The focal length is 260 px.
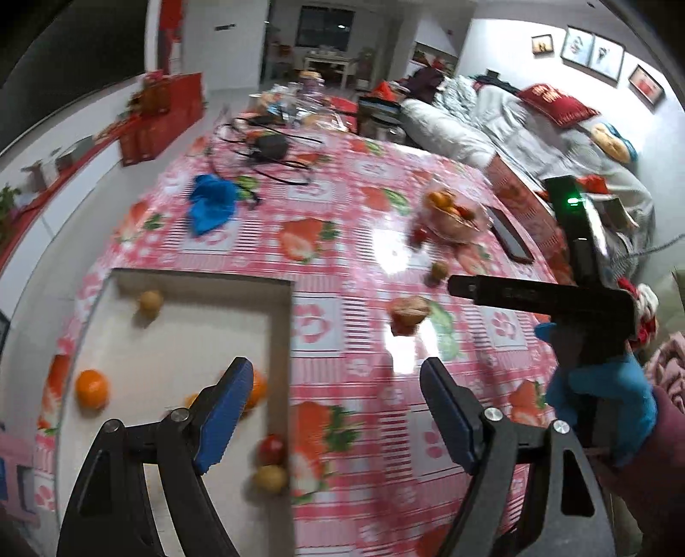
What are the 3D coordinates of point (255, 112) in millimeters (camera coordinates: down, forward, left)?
(-758, 890, 337)

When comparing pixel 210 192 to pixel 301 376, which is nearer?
pixel 301 376

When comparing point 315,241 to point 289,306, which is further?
point 315,241

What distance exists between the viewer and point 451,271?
0.330m

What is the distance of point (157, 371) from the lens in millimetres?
186

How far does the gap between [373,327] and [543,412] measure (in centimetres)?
24.0

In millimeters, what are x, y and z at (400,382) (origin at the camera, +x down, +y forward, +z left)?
(82, 224, -59)

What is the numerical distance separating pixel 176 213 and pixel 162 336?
201 millimetres

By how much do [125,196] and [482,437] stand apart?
6.010 feet

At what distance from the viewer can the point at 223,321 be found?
230 millimetres

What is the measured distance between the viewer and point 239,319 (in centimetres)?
23.4

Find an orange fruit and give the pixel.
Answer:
(256, 387)

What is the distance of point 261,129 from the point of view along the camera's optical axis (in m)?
0.543

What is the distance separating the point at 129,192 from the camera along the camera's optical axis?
1171 mm

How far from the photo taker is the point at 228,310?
0.237m

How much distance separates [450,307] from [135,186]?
1.827m

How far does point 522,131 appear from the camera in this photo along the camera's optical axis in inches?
51.21

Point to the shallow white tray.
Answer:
(281, 342)

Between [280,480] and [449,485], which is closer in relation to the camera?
[280,480]
